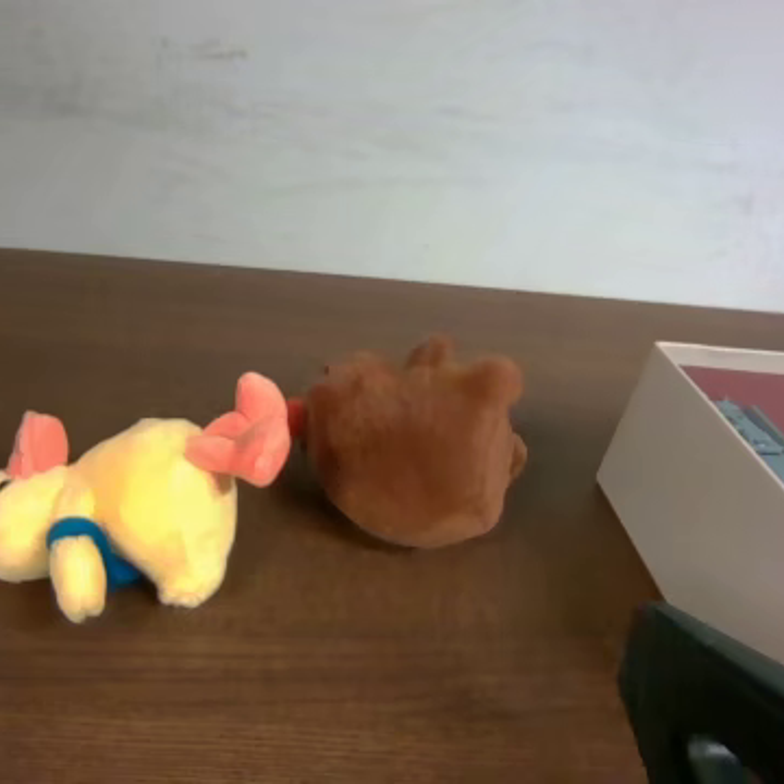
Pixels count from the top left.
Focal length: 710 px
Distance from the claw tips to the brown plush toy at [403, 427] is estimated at 0.24 m.
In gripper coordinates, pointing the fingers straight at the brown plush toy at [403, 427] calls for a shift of 0.05 m right and 0.09 m down.
